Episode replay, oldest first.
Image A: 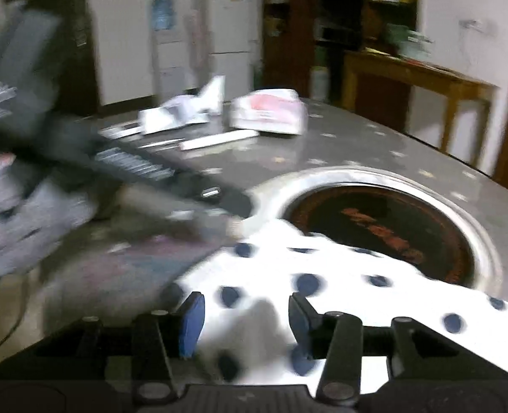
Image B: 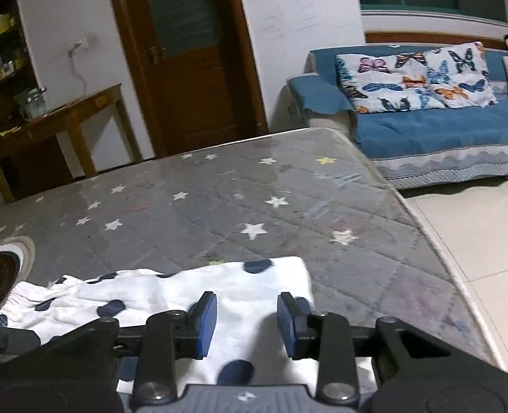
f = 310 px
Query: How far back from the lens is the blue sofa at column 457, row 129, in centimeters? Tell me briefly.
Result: Roughly 131.8 centimeters.
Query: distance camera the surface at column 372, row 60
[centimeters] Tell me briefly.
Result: Around 172.9 centimeters.
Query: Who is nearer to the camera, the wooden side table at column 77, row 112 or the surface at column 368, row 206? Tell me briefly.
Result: The surface at column 368, row 206, I think.
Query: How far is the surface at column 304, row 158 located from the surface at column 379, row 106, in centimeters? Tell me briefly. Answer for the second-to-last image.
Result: Looks like 240.5 centimeters.
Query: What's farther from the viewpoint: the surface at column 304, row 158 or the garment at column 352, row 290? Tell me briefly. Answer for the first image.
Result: That would be the surface at column 304, row 158.
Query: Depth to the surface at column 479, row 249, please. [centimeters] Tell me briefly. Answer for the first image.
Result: About 30.6 centimeters from the camera.
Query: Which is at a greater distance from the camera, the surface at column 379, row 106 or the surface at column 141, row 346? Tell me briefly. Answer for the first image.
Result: That's the surface at column 379, row 106.
